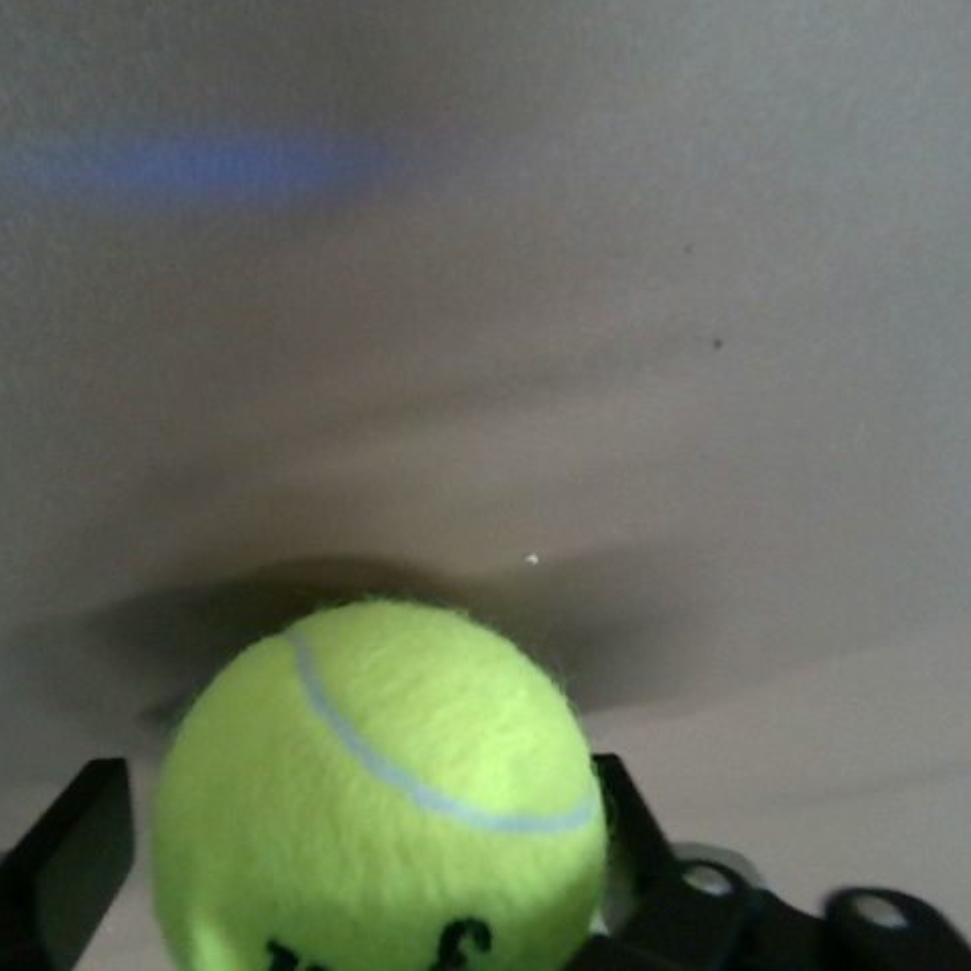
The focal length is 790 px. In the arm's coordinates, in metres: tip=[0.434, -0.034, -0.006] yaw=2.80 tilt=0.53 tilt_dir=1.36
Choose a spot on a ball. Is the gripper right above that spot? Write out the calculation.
Ball: pixel (378, 797)
Where the gripper would land: (356, 764)
Gap right in the picture ≈ 0.004 m
Gap up in the picture ≈ 0.059 m (measured in the arm's xy plane; from this camera angle, the point appears below the landing spot)
Picture right, in the arm's axes = (cos(yaw), sin(yaw)) = (cos(2.80), sin(2.80)) = (-0.942, 0.335)
Picture up, in the arm's axes = (-sin(yaw), cos(yaw)) = (-0.335, -0.942)
Move = gap right · picture right + gap up · picture up = 0.004 · (-0.942, 0.335) + 0.059 · (-0.335, -0.942) = (-0.024, -0.054) m
Target = tip + move = (0.434, -0.034) + (-0.024, -0.054) = (0.410, -0.088) m
Distance to move = √((-0.024)² + (-0.054)²) = 0.059 m
Lined up (within 0.02 m)? 0.059 ≥ 0.02, so no
